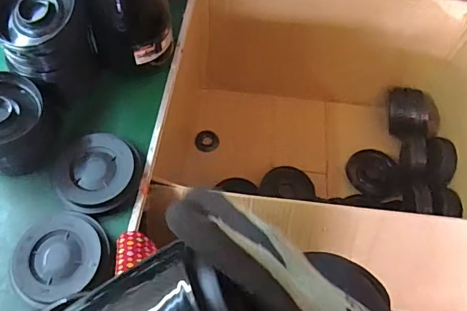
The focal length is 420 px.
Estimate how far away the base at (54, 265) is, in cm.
54.3
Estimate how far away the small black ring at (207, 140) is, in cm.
108.2
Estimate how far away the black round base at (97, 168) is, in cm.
59.6
